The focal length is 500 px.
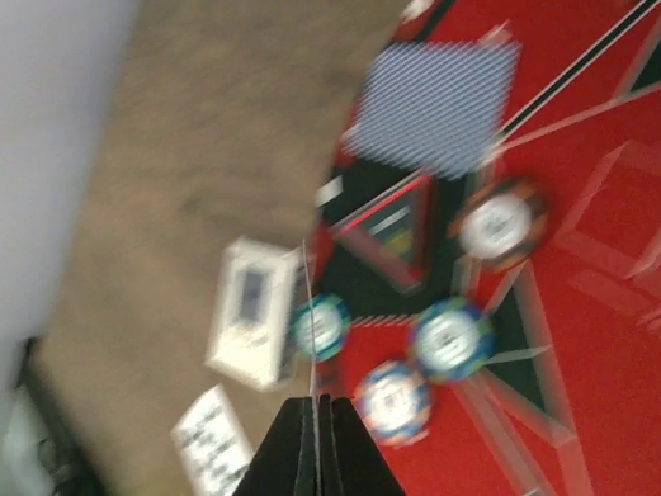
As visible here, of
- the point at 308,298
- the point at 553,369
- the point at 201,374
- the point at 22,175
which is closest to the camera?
the point at 553,369

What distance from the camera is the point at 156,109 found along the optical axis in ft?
1.587

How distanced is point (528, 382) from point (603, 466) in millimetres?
44

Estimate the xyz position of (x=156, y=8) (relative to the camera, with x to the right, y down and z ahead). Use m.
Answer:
(-0.181, -0.250, 0.504)

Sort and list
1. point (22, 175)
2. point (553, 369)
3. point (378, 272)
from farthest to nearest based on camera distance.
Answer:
point (22, 175) → point (378, 272) → point (553, 369)

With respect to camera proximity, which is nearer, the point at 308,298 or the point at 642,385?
the point at 642,385

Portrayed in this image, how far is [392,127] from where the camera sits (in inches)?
11.77

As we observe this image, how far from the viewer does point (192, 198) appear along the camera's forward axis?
0.429 m

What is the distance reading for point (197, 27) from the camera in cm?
45.2

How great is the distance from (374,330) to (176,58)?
0.338m

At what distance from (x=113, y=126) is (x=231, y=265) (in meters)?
0.287

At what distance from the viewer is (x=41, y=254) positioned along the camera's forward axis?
2.057 ft

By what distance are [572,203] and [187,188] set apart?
1.037 ft

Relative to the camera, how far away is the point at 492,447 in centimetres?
24.5

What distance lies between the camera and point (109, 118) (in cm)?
54.6

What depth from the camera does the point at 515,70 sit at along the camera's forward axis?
0.258 meters

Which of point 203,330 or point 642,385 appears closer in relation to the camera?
point 642,385

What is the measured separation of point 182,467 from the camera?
15.83 inches

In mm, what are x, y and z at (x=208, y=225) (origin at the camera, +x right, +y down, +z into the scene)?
(-102, -19, 411)

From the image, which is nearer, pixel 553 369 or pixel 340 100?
pixel 553 369

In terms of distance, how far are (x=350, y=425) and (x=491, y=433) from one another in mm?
196

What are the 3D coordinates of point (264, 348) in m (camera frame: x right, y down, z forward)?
(-0.044, 0.067, 0.329)

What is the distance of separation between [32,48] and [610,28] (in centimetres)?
56.1
